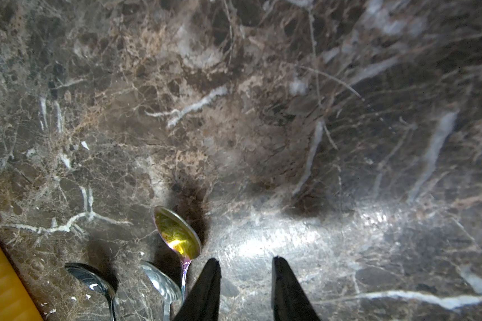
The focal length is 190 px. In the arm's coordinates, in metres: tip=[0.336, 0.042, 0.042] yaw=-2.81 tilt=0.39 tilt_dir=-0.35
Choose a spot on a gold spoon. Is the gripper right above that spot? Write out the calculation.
Gold spoon: at (181, 239)
Where the gripper would land: (260, 228)
Error right in the image ≈ -0.052 m
Error up in the image ≈ -0.011 m
Image right, in the arm's axes = (cos(yaw), sin(yaw)) = (cos(-2.81), sin(-2.81)) = (-0.946, -0.326)
Image up, in the arm's axes = (-sin(yaw), cos(yaw)) = (0.326, -0.946)
Move = error right × image right + error up × image up = -0.052 × (-0.946, -0.326) + (-0.011) × (0.326, -0.946) = (0.046, 0.027) m
Goal = tip + move = (0.336, 0.042) + (0.046, 0.027) = (0.382, 0.069) m
Length of the move = √(0.046² + 0.027²) = 0.053 m
Lined up (within 0.02 m)? 0.053 ≥ 0.02, so no
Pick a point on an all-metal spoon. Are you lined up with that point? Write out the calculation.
All-metal spoon: at (86, 273)
Where the gripper would land: (260, 228)
Error right in the image ≈ -0.154 m
Error up in the image ≈ -0.062 m
Image right, in the arm's axes = (cos(yaw), sin(yaw)) = (cos(-2.81), sin(-2.81)) = (-0.946, -0.326)
Image up, in the arm's axes = (-sin(yaw), cos(yaw)) = (0.326, -0.946)
Move = error right × image right + error up × image up = -0.154 × (-0.946, -0.326) + (-0.062) × (0.326, -0.946) = (0.125, 0.109) m
Goal = tip + move = (0.336, 0.042) + (0.125, 0.109) = (0.461, 0.151) m
Length of the move = √(0.125² + 0.109²) = 0.166 m
Lined up (within 0.02 m)? 0.166 ≥ 0.02, so no
